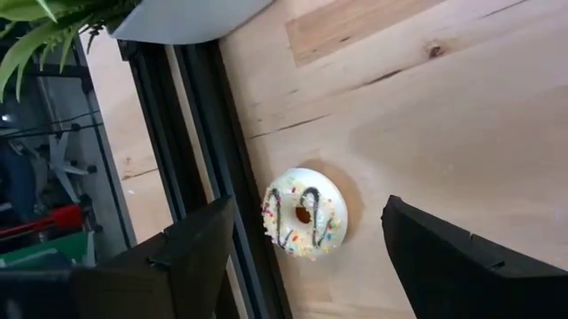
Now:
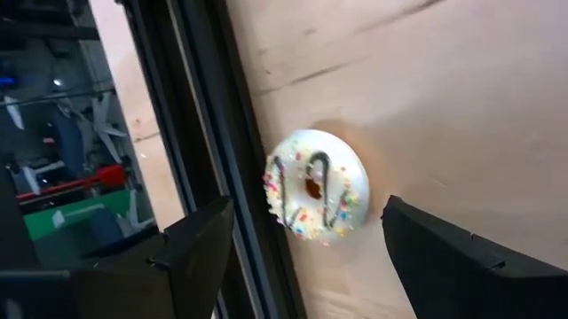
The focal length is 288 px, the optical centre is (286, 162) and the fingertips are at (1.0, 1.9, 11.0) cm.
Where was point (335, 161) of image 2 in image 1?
[323, 195]
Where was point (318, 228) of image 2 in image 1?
[308, 247]
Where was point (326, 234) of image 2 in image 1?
[314, 251]
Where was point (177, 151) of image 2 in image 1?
[176, 186]
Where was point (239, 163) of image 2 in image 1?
[236, 194]
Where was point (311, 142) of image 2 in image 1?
[305, 179]
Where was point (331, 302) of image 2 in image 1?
[317, 311]
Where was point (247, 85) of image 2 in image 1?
[241, 130]
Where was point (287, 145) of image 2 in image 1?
[284, 180]
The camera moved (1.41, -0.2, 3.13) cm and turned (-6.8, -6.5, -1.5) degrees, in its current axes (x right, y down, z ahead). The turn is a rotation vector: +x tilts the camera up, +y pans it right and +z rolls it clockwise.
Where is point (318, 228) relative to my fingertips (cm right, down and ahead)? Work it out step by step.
Match in image 1: (308, 247)
Lens distortion: small
With the camera's turn undone = (308, 247) rotated by (6.8, 6.5, 1.5) degrees = (338, 213)
Shift in x = 338 - 318 = 20 px
Pixels from centre = 338 - 286 = 52 px
Depth = (focal length × move right - pixels from centre × move ahead) / shift = (288 × 1.41 - 52 × 3.13) / 20 = (406.08 - 162.76) / 20 = 243.32 / 20 = 12.2 cm
Right of the camera = (x - centre x) × depth / focal length = (318 - 286) × 12.2 / 288 = 1.4 cm
Down from the camera = (y - centre y) × depth / focal length = (228 - 162) × 12.2 / 288 = 2.8 cm
Offset = (right, down, depth) - fingertips = (1.4, 2.8, 12.2) - (1.0, 1.9, 11.0) = (0.4, 0.9, 1.2) cm
Would closing now pinch that exact spot? maybe
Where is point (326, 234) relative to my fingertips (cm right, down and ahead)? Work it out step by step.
Match in image 1: (314, 251)
Lens distortion: small
With the camera's turn undone = (314, 251) rotated by (6.8, 6.5, 1.5) degrees = (344, 217)
Shift in x = 344 - 326 = 18 px
Pixels from centre = 344 - 286 = 58 px
Depth = (focal length × move right - pixels from centre × move ahead) / shift = (288 × 1.41 - 58 × 3.13) / 18 = (406.08 - 181.54) / 18 = 224.54 / 18 = 12.5 cm
Right of the camera = (x - centre x) × depth / focal length = (326 - 286) × 12.5 / 288 = 1.7 cm
Down from the camera = (y - centre y) × depth / focal length = (234 - 162) × 12.5 / 288 = 3.1 cm
Offset = (right, down, depth) - fingertips = (1.7, 3.1, 12.5) - (1.0, 1.9, 11.0) = (0.7, 1.2, 1.5) cm
Would closing now pinch that exact spot? maybe
